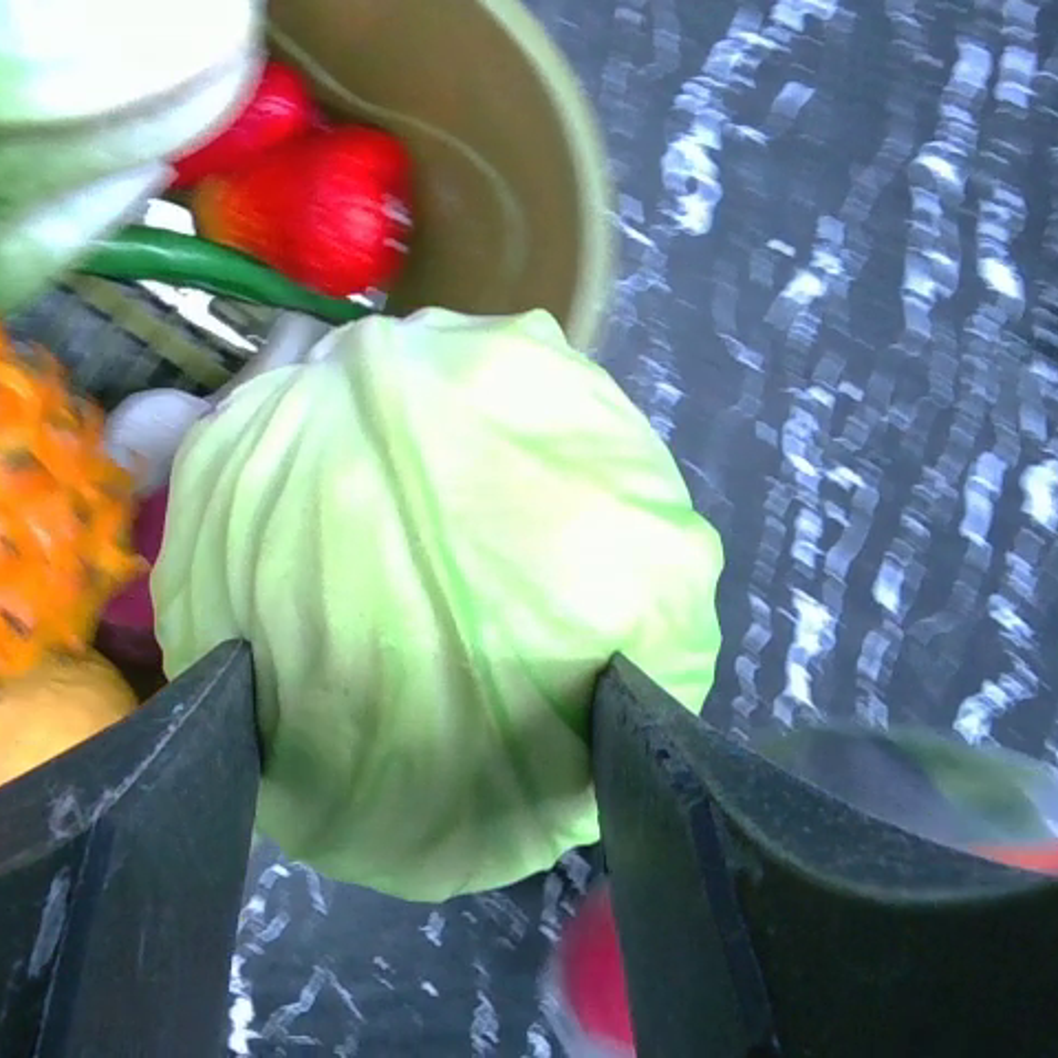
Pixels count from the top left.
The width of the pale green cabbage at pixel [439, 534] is 7 cm.
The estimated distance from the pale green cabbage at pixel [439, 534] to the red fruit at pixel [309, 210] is 23 cm.
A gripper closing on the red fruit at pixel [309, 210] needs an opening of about 5 cm.
